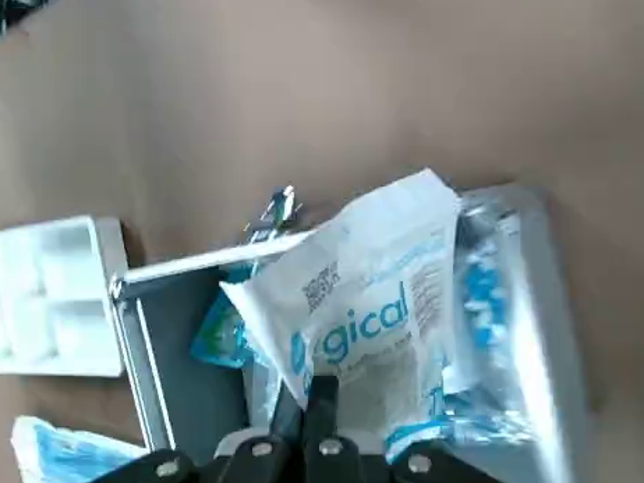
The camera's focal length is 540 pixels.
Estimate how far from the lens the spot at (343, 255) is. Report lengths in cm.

roughly 15 cm

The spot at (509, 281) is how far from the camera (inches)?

roughly 9 in

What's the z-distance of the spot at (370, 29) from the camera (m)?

roughly 0.36 m

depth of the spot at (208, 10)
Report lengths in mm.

roughly 420 mm

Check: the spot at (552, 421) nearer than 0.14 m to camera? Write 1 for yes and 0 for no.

0

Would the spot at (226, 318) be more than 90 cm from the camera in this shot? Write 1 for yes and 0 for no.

0

